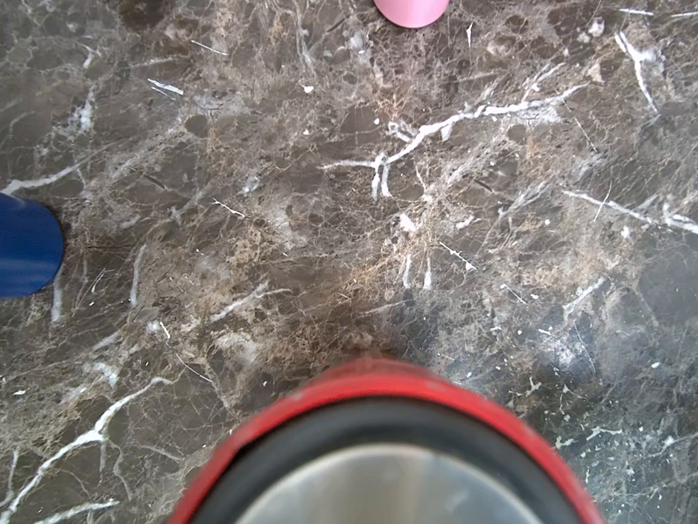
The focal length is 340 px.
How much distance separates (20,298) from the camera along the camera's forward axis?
10.18 inches

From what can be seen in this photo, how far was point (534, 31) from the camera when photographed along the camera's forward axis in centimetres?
26.8

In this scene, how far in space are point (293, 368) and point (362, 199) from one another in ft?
0.428

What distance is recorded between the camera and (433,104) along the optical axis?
266 millimetres

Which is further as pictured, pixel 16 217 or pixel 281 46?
pixel 281 46

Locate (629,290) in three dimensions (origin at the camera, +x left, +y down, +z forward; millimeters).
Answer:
(-233, 22, 264)

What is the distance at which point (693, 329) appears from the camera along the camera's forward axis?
26.4cm

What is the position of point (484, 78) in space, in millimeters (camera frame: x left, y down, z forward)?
(-110, -139, 267)

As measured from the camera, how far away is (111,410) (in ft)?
0.845

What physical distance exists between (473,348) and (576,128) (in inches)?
7.47

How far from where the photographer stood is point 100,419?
0.257 meters

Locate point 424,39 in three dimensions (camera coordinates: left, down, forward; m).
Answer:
(-0.061, -0.166, 0.267)

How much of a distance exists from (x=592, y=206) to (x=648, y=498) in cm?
22.9

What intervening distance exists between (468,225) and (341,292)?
0.367ft

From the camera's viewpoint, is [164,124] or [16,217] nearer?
[16,217]

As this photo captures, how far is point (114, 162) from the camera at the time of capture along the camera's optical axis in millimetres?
261

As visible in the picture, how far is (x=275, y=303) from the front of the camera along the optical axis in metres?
0.261

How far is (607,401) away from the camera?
0.262 metres

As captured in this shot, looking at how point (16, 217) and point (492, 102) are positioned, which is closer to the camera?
point (16, 217)

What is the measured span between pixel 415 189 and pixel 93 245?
0.239 meters

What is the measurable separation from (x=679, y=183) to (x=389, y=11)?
276mm
